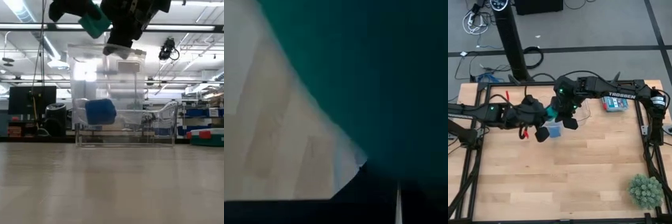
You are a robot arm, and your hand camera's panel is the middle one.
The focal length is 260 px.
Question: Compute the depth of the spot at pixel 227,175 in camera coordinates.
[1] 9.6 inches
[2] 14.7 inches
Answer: 2

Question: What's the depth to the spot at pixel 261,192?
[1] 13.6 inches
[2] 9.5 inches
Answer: 1

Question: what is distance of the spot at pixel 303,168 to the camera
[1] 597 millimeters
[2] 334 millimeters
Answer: 2

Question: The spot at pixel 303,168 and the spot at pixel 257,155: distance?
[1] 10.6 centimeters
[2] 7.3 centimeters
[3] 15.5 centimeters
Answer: 2

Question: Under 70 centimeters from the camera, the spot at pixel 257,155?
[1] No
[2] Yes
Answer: 2

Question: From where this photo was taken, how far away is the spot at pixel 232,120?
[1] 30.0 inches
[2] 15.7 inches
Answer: 2

